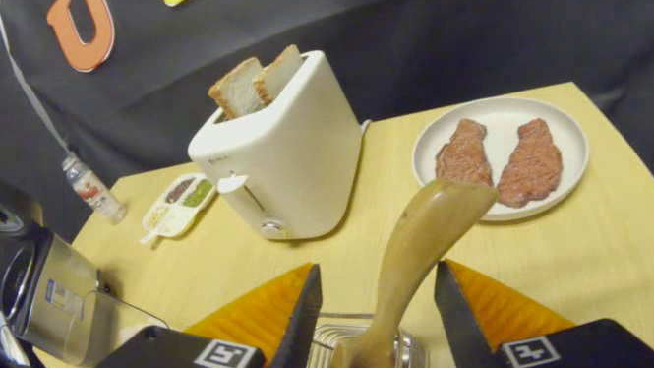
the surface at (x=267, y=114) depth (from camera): 27.6 cm
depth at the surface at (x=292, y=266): 33.0 cm
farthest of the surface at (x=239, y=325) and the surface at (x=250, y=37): the surface at (x=250, y=37)
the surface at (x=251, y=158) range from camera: 27.1 cm
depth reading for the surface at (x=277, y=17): 48.5 cm
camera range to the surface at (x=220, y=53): 55.7 cm
